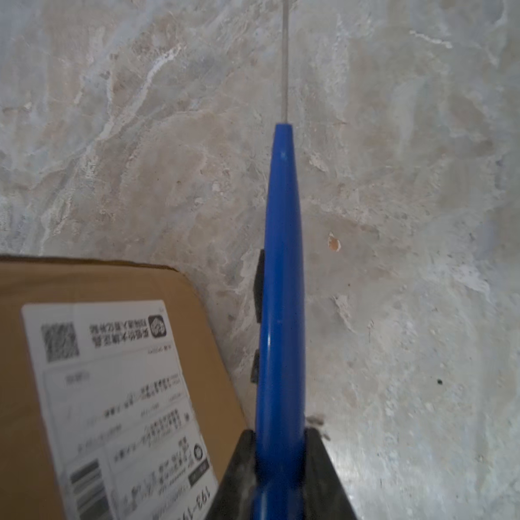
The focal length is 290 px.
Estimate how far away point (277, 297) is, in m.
0.09
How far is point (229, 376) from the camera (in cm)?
21.2
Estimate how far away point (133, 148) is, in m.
0.23
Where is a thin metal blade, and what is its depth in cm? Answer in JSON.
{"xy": [285, 69], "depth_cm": 19.8}
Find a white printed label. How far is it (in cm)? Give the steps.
Position in the image: (124, 395)
Endpoints: (46, 428), (189, 394)
Size in pixels = sqrt((189 - 46)**2 + (428 - 394)**2) = 147 px
Physical size ~ 6.9 cm
Depth = focal length * physical size / size in pixels = 290 * 6.9 / 147 = 13.6 cm
